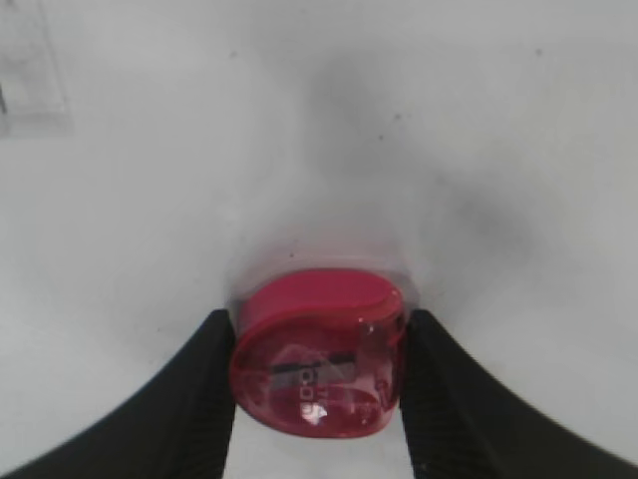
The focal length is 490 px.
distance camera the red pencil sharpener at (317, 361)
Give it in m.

about 0.108 metres

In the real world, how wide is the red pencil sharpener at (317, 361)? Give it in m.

about 0.037 metres

